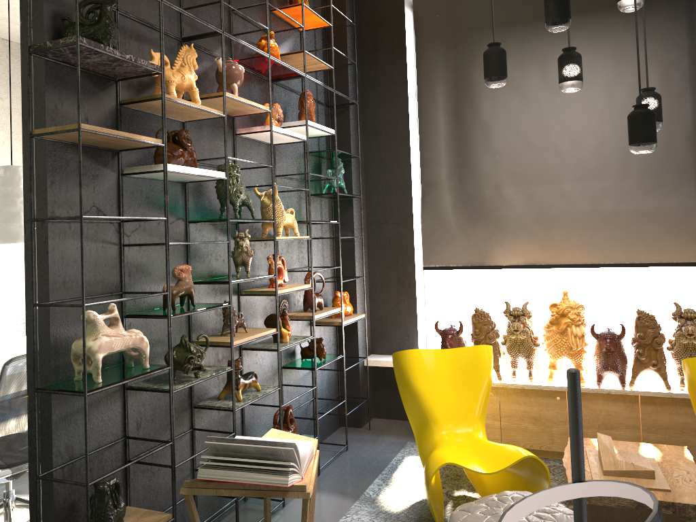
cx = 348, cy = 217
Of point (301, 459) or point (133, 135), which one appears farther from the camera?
point (301, 459)

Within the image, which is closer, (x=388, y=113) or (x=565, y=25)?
(x=388, y=113)

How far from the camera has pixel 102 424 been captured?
269cm

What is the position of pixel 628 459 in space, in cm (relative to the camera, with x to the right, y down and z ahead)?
(156, 134, 333)

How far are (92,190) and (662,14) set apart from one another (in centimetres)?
419

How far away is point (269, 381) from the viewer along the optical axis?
4.05m

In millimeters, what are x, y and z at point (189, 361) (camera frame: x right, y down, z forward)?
(-743, 676, 2825)

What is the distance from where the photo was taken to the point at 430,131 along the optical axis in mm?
5172

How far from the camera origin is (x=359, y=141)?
533 centimetres

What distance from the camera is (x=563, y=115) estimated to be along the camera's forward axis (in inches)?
188

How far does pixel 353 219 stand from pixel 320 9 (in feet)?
5.96

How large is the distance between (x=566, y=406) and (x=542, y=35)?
2.85m

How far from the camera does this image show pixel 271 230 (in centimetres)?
417

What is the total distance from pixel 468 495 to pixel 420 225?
93.9 inches

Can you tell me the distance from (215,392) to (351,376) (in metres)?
1.84

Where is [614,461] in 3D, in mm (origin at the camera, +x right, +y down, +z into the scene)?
(1400, 1285, 3162)

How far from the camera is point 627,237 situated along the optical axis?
4.57m

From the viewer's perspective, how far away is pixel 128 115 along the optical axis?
2928 mm

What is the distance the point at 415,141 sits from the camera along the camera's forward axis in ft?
17.7

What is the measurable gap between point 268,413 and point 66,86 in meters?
2.46

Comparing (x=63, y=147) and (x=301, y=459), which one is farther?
(x=301, y=459)

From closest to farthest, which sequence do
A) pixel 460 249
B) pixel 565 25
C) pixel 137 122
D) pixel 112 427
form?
pixel 112 427, pixel 137 122, pixel 460 249, pixel 565 25

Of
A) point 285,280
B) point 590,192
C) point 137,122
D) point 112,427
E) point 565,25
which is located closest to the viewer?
point 112,427
